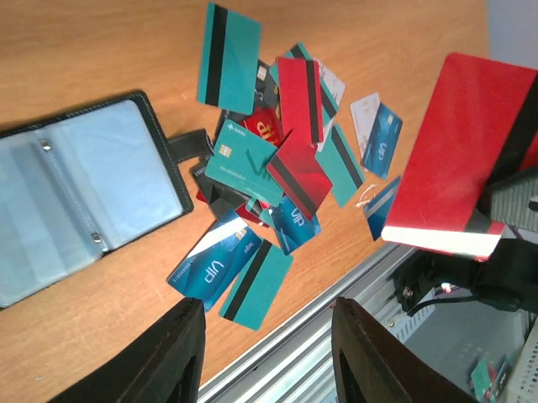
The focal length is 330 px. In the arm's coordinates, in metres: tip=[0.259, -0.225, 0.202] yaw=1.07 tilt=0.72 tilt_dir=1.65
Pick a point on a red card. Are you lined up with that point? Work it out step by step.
Red card: pixel (298, 73)
Where the gripper would land if it went straight down: (124, 225)
Gap right in the picture: about 0.167 m
Gap up in the picture: about 0.139 m
Picture right, in the arm's axes = (cos(yaw), sin(yaw)) = (cos(1.07), sin(1.07)) = (0.480, 0.877)
Picture up, in the arm's axes = (-sin(yaw), cos(yaw)) = (-0.877, 0.480)
Move = gap right * picture right + gap up * picture up = 0.167 * (0.480, 0.877) + 0.139 * (-0.877, 0.480) = (-0.042, 0.213) m
New position = tip + move = (0.259, -0.225) + (-0.042, 0.213) = (0.217, -0.012) m
Length of the move = sqrt((-0.042)^2 + 0.213^2) = 0.217 m
Lined up (within 0.02 m)? 0.217 >= 0.02, so no
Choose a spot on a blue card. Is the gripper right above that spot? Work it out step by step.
Blue card: pixel (376, 159)
Where the gripper would land if it went straight down: (124, 225)
Gap right in the picture: about 0.300 m
Gap up in the picture: about 0.057 m
Picture right, in the arm's axes = (cos(yaw), sin(yaw)) = (cos(1.07), sin(1.07)) = (0.480, 0.877)
Picture up, in the arm's axes = (-sin(yaw), cos(yaw)) = (-0.877, 0.480)
Move = gap right * picture right + gap up * picture up = 0.300 * (0.480, 0.877) + 0.057 * (-0.877, 0.480) = (0.094, 0.290) m
New position = tip + move = (0.259, -0.225) + (0.094, 0.290) = (0.353, 0.065) m
Length of the move = sqrt(0.094^2 + 0.290^2) = 0.305 m
Lined up (within 0.02 m)? 0.305 >= 0.02, so no
